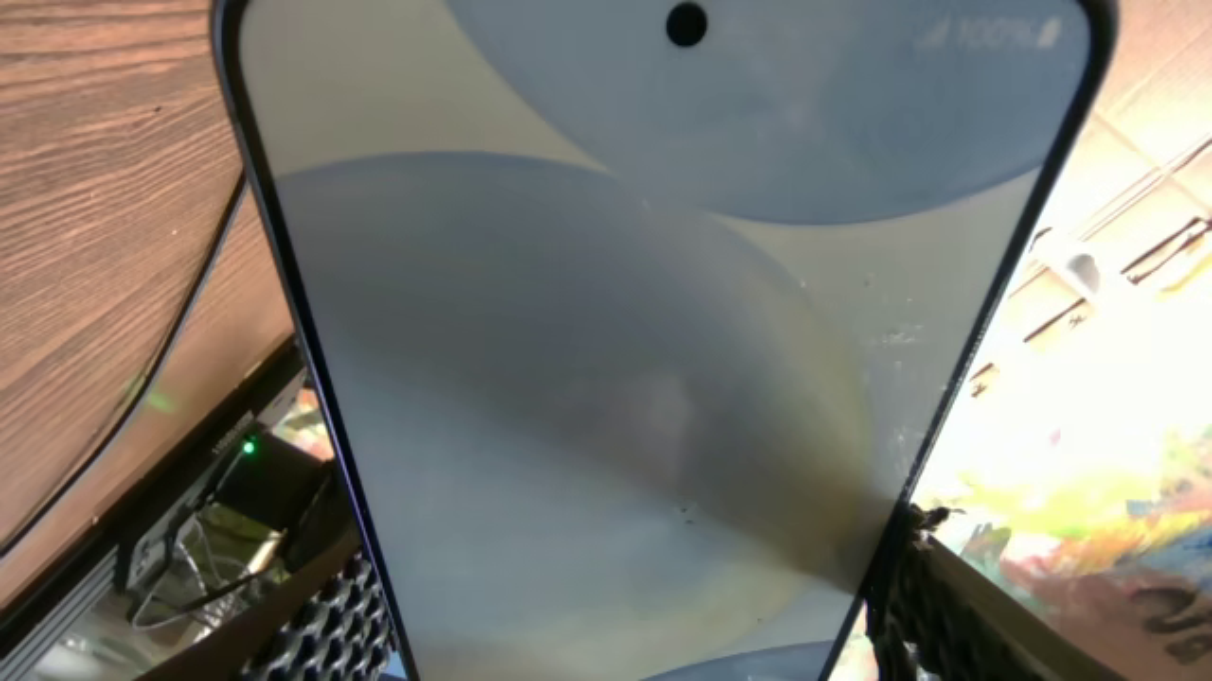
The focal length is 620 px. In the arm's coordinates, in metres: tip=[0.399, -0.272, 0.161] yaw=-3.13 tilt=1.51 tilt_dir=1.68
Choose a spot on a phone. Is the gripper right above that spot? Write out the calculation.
Phone: at (650, 218)
Going straight down, the gripper lands at: (601, 559)
Offset right in the picture ~ 0.048 m
Offset up in the picture ~ 0.010 m
Picture right, in the arm's axes = (cos(yaw), sin(yaw)) = (cos(-3.13), sin(-3.13)) = (-1.000, -0.012)
Picture up, in the arm's axes = (-sin(yaw), cos(yaw)) = (0.012, -1.000)
Move = offset right * picture right + offset up * picture up = 0.048 * (-1.000, -0.012) + 0.010 * (0.012, -1.000) = (-0.048, -0.011) m
Goal = tip + move = (0.399, -0.272) + (-0.048, -0.011) = (0.351, -0.283) m
Distance to move = sqrt((-0.048)**2 + (-0.011)**2) = 0.049 m
Lined up (within 0.02 m)? 0.049 >= 0.02, so no
